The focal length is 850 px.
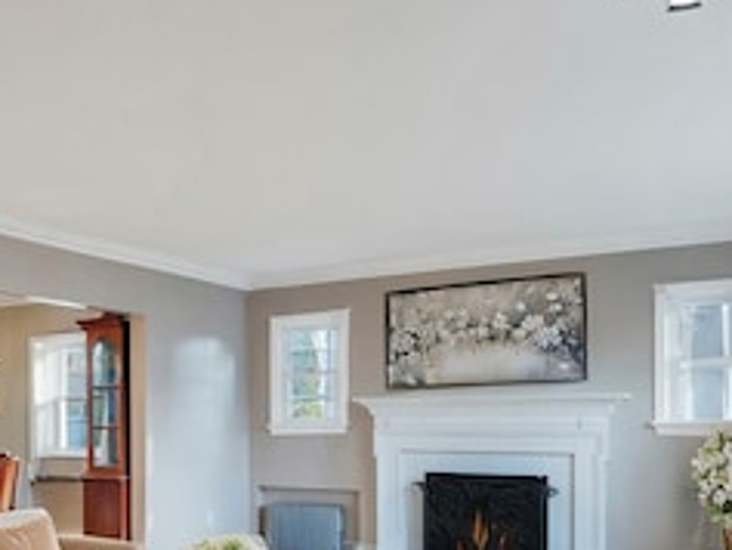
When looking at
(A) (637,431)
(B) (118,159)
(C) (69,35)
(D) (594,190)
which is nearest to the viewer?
(C) (69,35)

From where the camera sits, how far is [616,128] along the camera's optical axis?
4281mm

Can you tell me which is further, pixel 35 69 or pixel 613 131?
pixel 613 131

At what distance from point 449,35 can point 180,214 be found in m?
2.69

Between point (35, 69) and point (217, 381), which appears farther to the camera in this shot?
point (217, 381)

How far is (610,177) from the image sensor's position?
5.10 m

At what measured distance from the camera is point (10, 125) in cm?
373

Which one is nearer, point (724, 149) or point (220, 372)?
point (724, 149)

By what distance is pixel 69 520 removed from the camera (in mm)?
7992

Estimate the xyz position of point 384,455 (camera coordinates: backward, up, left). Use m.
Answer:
(-7.03, -1.54, -0.13)

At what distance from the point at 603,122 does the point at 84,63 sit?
2.32 meters

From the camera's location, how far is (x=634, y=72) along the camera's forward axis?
3627mm

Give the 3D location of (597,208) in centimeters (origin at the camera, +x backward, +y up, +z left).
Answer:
(-578, 37, -142)

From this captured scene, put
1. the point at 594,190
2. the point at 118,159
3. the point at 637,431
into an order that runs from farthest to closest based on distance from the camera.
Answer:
the point at 637,431 → the point at 594,190 → the point at 118,159

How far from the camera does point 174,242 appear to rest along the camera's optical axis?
6168mm

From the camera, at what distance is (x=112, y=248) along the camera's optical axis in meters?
6.13

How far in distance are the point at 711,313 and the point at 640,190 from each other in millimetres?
1535

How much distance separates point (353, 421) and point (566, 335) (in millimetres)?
1944

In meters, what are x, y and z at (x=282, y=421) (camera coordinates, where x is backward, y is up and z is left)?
(-7.62, -1.37, 0.80)

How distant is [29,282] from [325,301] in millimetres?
2869

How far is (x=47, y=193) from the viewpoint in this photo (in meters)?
4.76

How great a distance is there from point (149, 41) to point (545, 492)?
4.72 m

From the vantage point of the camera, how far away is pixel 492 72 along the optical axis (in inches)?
139
